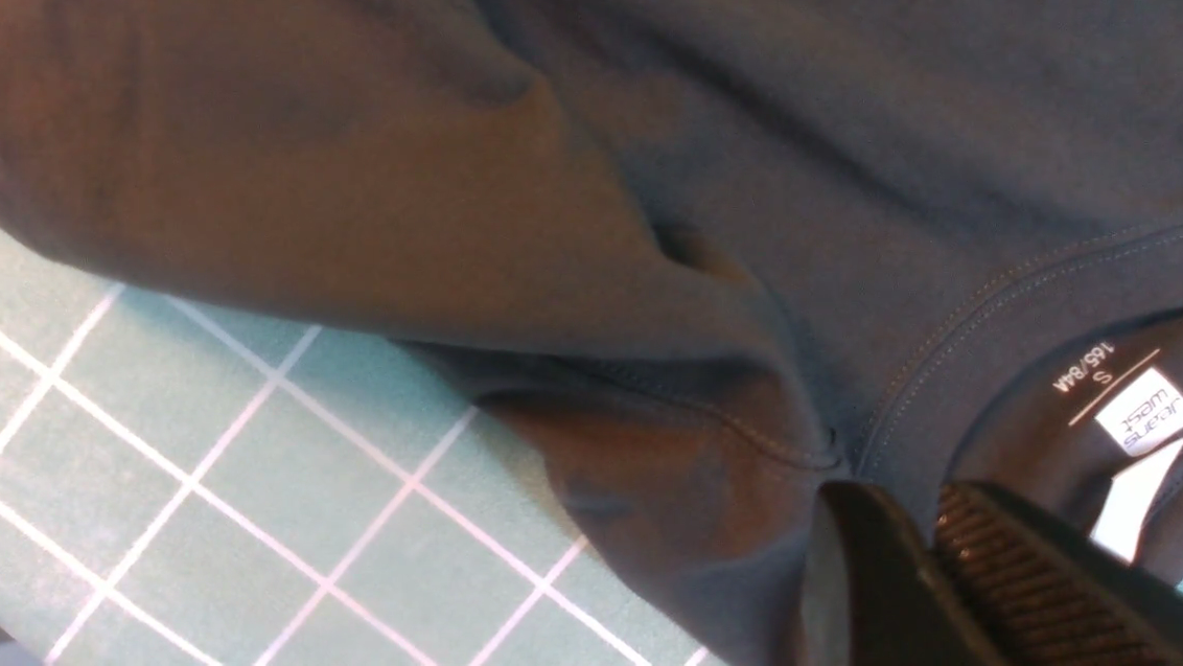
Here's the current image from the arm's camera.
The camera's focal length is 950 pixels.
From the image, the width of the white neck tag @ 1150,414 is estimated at 2 cm.
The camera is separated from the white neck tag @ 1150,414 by 26 cm.
